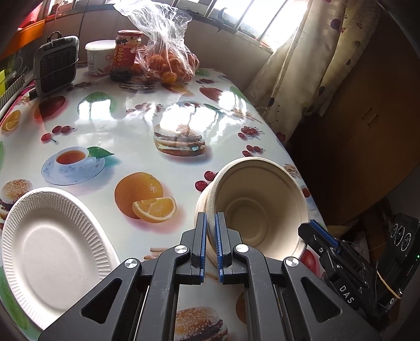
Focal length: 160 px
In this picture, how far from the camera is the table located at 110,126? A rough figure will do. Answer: 229 millimeters
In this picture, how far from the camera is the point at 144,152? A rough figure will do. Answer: 231 millimeters
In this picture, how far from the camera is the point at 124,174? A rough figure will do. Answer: 198 millimeters
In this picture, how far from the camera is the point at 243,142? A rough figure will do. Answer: 349 millimeters
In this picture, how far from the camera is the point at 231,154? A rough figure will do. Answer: 310 millimeters
